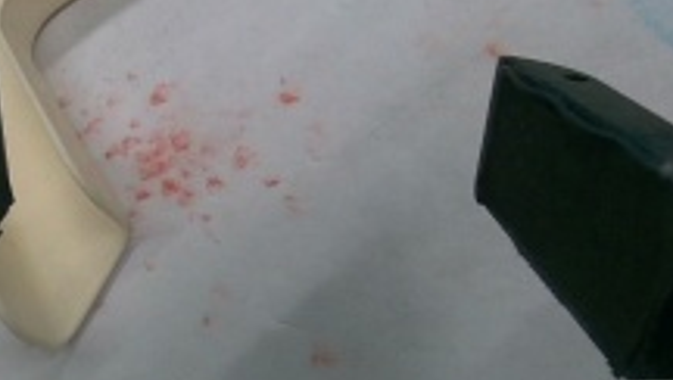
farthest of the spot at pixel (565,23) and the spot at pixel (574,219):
spot at pixel (565,23)
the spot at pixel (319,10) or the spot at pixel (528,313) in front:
spot at pixel (528,313)
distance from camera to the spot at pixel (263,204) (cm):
14.7
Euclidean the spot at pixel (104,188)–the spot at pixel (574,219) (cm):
9.4
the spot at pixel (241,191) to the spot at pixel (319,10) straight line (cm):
4.9
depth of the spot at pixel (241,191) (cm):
14.9
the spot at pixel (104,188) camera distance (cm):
14.2
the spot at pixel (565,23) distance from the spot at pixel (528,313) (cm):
6.3
